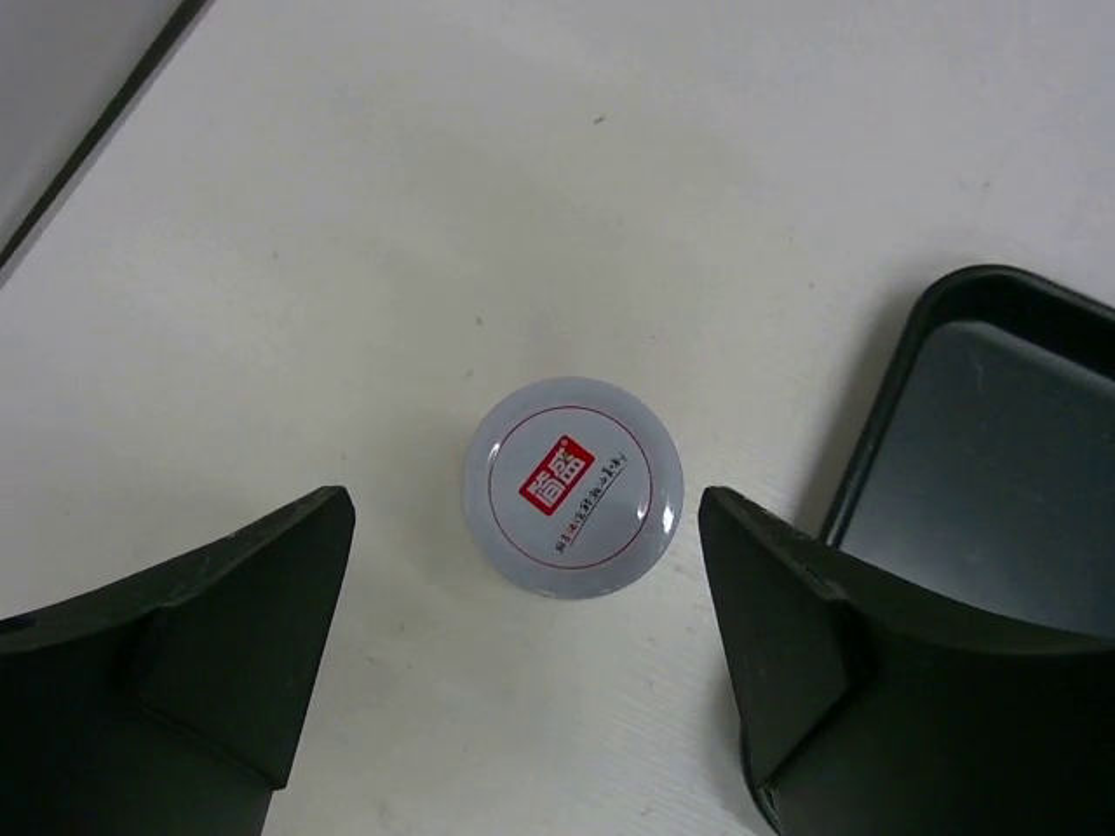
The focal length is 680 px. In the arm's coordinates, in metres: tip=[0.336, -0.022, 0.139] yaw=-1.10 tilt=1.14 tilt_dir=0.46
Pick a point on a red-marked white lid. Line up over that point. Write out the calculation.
Red-marked white lid: pixel (575, 486)
Spot straight below the gripper: (523, 519)
Error right in the image: about 0.014 m
Error up in the image: about 0.008 m
Image right, in the arm's axes = (cos(yaw), sin(yaw)) = (cos(-1.10), sin(-1.10)) = (0.454, -0.891)
Image up, in the arm's axes = (-sin(yaw), cos(yaw)) = (0.891, 0.454)
Move = error right * image right + error up * image up = 0.014 * (0.454, -0.891) + 0.008 * (0.891, 0.454) = (0.013, -0.009) m
Goal = tip + move = (0.336, -0.022) + (0.013, -0.009) = (0.349, -0.031) m
Distance to move = sqrt(0.013^2 + (-0.009)^2) = 0.016 m
Lined up already (within 0.02 m)? 0.016 < 0.02, so yes
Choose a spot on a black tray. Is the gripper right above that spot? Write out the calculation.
Black tray: pixel (978, 492)
Spot straight below the gripper: (523, 519)
Error right in the image: about 0.187 m
Error up in the image: about 0.023 m
Image right, in the arm's axes = (cos(yaw), sin(yaw)) = (cos(-1.10), sin(-1.10)) = (0.454, -0.891)
Image up, in the arm's axes = (-sin(yaw), cos(yaw)) = (0.891, 0.454)
Move = error right * image right + error up * image up = 0.187 * (0.454, -0.891) + 0.023 * (0.891, 0.454) = (0.105, -0.156) m
Goal = tip + move = (0.336, -0.022) + (0.105, -0.156) = (0.441, -0.178) m
Distance to move = sqrt(0.105^2 + (-0.156)^2) = 0.188 m
Lined up (within 0.02 m)? 0.188 >= 0.02, so no
